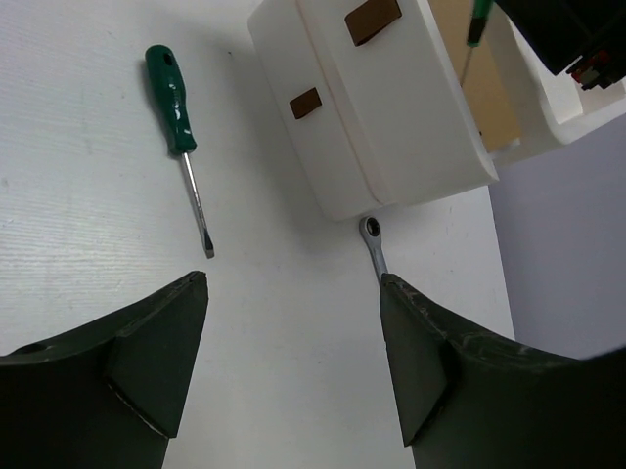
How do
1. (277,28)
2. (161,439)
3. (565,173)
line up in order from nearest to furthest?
1. (161,439)
2. (277,28)
3. (565,173)

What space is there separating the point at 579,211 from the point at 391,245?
435 mm

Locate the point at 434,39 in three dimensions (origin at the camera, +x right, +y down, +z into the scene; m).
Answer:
(0.082, -0.126, 0.241)

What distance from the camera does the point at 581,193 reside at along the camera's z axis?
0.71 meters

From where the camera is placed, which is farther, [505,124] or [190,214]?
[190,214]

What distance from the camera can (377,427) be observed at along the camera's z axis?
0.45 meters

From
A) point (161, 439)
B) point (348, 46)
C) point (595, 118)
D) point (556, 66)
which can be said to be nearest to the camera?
point (161, 439)

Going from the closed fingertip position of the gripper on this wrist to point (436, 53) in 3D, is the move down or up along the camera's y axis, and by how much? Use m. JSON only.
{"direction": "up", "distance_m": 0.134}

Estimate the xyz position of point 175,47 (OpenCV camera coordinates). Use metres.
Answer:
(-0.130, -0.191, 0.380)

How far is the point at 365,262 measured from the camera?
19.48 inches

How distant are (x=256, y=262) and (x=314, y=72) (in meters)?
0.21

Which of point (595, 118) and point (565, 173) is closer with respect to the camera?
point (595, 118)

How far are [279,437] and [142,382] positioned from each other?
0.32 m

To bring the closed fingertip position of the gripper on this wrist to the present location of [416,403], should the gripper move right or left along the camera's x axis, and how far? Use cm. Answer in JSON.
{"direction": "right", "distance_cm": 3.3}

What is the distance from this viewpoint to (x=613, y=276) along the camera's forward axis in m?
0.67

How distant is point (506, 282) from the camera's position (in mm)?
799

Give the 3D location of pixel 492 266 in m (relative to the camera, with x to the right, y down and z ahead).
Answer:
(0.353, 0.053, 0.721)

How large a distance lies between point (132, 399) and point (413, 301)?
0.249 ft

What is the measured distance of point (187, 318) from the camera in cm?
12.4

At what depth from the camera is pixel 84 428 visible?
6.9 centimetres

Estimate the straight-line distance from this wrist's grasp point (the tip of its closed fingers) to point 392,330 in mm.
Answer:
44

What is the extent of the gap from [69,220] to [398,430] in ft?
1.40

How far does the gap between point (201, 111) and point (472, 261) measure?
52.4 centimetres

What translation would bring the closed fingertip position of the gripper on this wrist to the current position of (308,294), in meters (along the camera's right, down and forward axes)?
(0.009, 0.045, 0.275)

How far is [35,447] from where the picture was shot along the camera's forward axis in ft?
0.20

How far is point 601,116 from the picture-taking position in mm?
338

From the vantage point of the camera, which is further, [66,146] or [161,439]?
[66,146]
